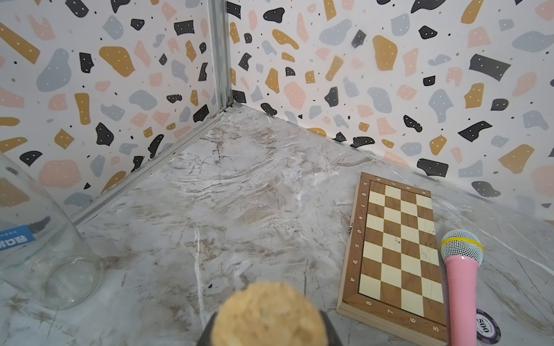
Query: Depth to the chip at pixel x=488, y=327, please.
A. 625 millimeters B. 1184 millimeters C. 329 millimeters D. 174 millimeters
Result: C
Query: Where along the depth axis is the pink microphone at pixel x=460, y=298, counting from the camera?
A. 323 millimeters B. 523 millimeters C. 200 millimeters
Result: A
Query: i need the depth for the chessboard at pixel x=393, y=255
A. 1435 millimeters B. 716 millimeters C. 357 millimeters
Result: C
